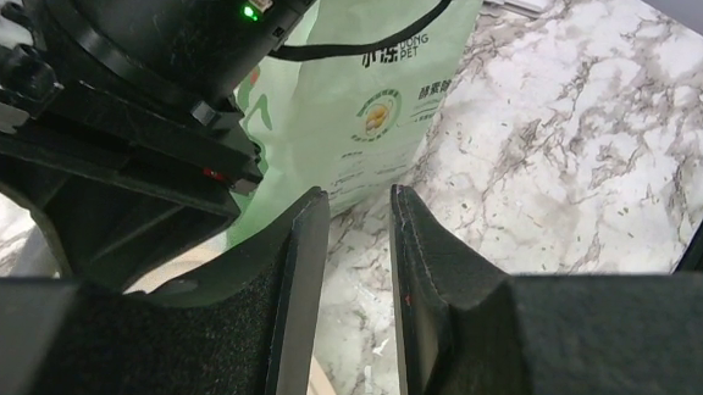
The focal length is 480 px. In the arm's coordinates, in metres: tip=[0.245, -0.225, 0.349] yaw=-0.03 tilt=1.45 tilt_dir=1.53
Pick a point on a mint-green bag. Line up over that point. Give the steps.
Mint-green bag: pixel (337, 124)
Where the gripper would land: (345, 361)
Gap right in the image ~ -0.013 m
Gap up in the image ~ 0.122 m
Image right, in the arm's axes = (cos(yaw), sin(yaw)) = (cos(-0.03), sin(-0.03)) = (1.000, -0.030)
Image up, in the arm's axes = (-sin(yaw), cos(yaw)) = (0.030, 1.000)
Move = gap right * image right + gap up * image up = -0.013 * (1.000, -0.030) + 0.122 * (0.030, 1.000) = (-0.009, 0.122) m
New position = tip + move = (0.245, -0.225) + (-0.009, 0.122) = (0.236, -0.103) m
Distance to move = sqrt((-0.009)**2 + 0.122**2) = 0.122 m
Lined up already (within 0.02 m)? 0.122 >= 0.02, so no
